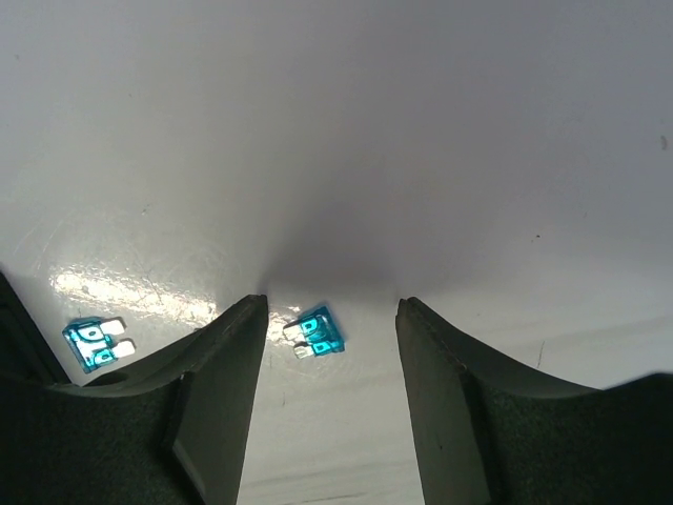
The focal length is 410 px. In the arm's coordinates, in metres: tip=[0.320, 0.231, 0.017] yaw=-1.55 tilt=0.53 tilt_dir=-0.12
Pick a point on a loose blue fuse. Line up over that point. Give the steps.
Loose blue fuse: at (315, 331)
Spot straight below the gripper: (323, 302)
Offset right in the picture ≈ -0.002 m
Offset up in the picture ≈ -0.012 m
Picture right, in the arm's axes = (cos(yaw), sin(yaw)) = (cos(-1.55), sin(-1.55)) = (0.021, -1.000)
Picture up, in the arm's axes = (-sin(yaw), cos(yaw)) = (1.000, 0.021)
Move = offset right × picture right + offset up × picture up = -0.002 × (0.021, -1.000) + (-0.012) × (1.000, 0.021) = (-0.012, 0.002) m
New position = tip + move = (0.320, 0.231) + (-0.012, 0.002) = (0.308, 0.233) m
Distance to move = √((-0.012)² + 0.002²) = 0.012 m
Already lined up (within 0.02 m)? 0.012 < 0.02, so yes
